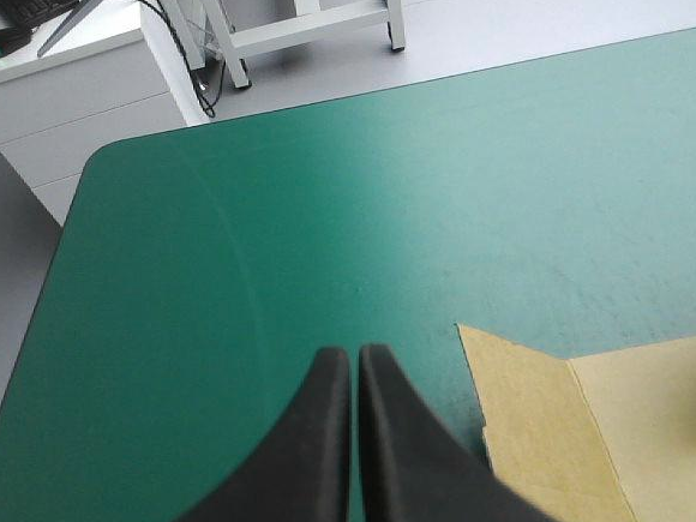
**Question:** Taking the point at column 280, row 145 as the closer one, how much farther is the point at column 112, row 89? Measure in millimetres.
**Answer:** 788 millimetres

